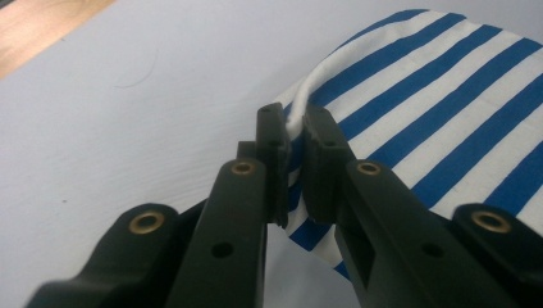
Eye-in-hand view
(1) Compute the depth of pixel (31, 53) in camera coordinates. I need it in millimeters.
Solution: 214mm
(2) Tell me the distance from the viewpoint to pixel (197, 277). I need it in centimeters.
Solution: 4.9cm
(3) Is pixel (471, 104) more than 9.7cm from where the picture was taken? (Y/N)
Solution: Y
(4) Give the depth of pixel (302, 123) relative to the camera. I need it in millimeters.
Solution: 111mm
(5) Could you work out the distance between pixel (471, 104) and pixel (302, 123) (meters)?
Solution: 0.105m
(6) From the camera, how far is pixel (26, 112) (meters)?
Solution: 0.174m
